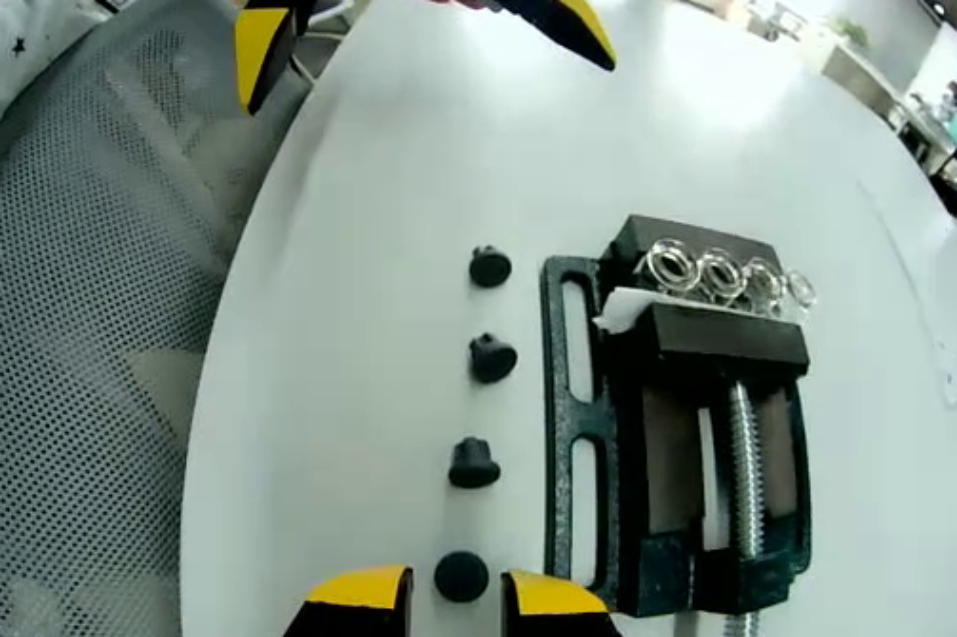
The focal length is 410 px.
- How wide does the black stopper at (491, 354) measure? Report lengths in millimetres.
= 17
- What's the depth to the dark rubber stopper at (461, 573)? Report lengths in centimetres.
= 12.6
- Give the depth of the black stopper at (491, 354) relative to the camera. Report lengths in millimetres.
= 152
